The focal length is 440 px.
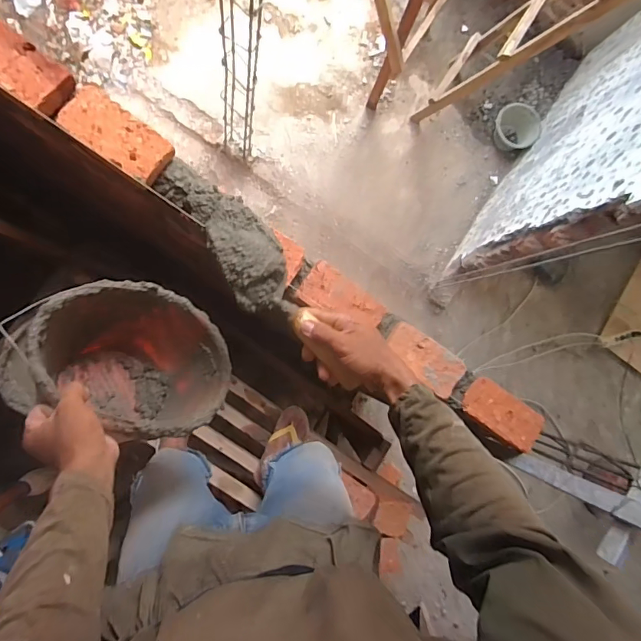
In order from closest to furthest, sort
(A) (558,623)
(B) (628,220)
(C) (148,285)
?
(A) (558,623)
(C) (148,285)
(B) (628,220)

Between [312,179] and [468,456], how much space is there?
2193 mm

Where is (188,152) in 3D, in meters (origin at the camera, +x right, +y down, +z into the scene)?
(-0.693, -0.882, 2.331)

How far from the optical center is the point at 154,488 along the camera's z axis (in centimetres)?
78.9

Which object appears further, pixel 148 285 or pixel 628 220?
pixel 628 220

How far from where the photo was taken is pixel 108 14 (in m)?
2.215

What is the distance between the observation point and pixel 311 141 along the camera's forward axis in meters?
2.422

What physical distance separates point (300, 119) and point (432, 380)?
1.878m

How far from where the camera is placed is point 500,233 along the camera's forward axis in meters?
2.137

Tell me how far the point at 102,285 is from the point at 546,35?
1.902m

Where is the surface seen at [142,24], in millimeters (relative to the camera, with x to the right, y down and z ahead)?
(-903, -1501, 2252)

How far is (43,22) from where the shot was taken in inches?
86.14

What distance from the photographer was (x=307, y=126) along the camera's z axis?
2416 mm

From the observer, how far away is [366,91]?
2.451 meters

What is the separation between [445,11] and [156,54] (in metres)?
1.532

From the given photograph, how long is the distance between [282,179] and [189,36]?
85.8 cm

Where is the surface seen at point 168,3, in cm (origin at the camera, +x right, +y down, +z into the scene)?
(-78.7, -164.0, 230.0)

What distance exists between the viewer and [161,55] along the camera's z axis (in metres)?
2.288

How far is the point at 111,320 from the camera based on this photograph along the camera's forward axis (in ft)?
2.281

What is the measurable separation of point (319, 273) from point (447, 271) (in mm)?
1680

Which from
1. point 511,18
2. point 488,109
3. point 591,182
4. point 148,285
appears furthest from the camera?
point 488,109

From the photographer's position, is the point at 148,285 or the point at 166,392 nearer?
the point at 148,285

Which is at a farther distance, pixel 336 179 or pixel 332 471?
pixel 336 179
